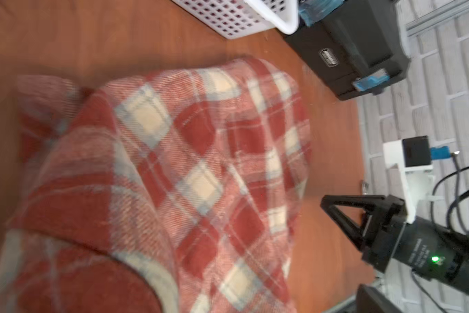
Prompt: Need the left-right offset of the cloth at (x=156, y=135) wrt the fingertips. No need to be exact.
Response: 0.09 metres to the left, more or less.

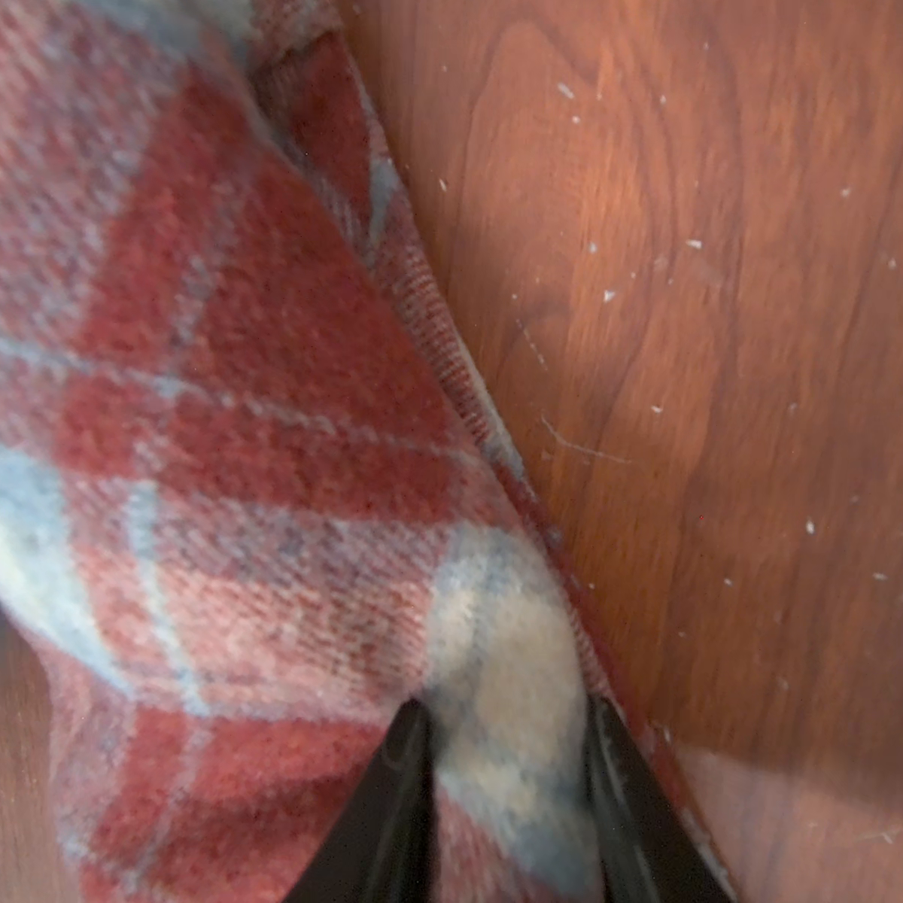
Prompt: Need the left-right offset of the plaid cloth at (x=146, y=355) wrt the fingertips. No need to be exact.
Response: 0.05 metres to the left, more or less.

